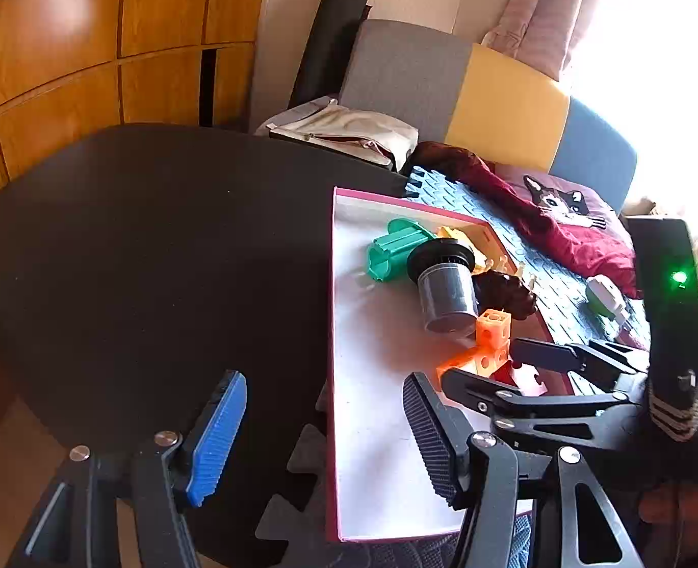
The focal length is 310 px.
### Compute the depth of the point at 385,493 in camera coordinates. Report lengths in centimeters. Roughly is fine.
approx. 14 cm

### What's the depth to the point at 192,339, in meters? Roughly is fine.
approx. 0.20 m

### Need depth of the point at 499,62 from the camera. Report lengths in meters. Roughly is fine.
approx. 0.74 m

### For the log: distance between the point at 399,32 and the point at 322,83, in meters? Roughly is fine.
approx. 0.34 m

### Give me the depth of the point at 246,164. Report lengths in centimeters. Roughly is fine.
approx. 42 cm

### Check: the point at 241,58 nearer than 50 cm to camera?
no

